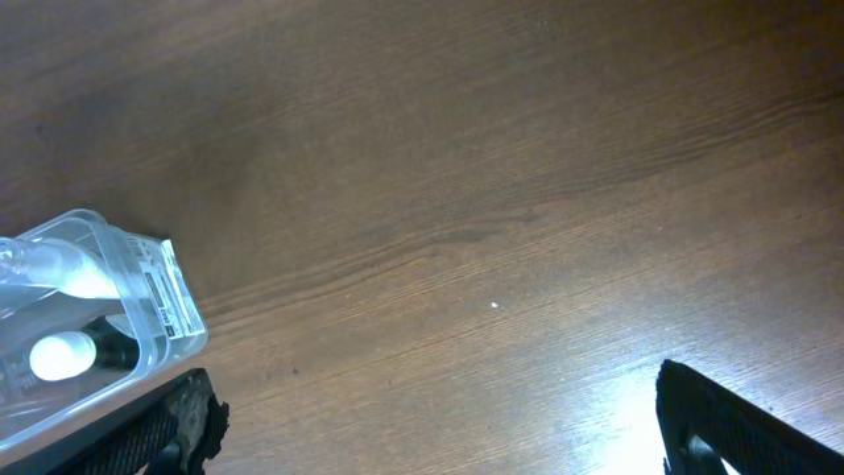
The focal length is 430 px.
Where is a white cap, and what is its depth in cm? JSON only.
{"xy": [62, 355], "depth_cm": 28.1}
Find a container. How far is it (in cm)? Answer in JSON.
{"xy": [150, 310], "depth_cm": 32.5}
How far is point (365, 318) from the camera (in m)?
0.388
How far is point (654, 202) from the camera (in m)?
0.387
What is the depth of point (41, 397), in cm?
39.5
